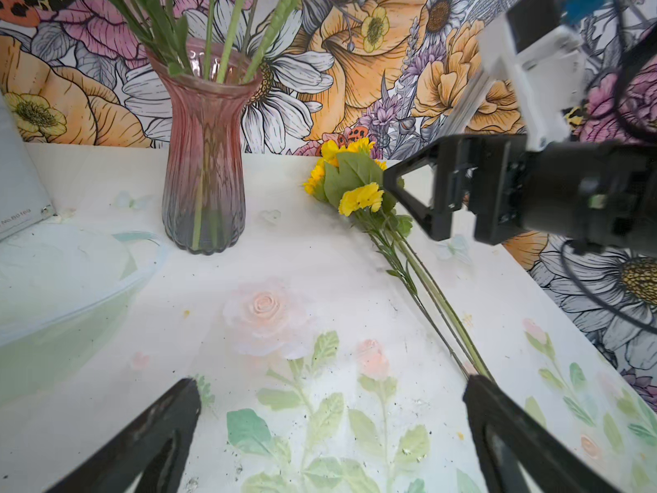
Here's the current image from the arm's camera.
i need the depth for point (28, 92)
Depth: 36.9cm.

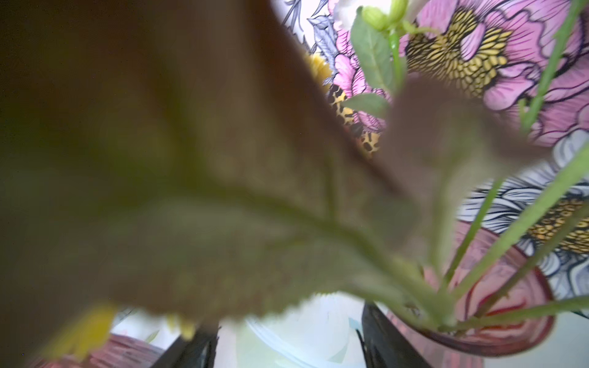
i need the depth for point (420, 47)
Depth: 24.6cm.

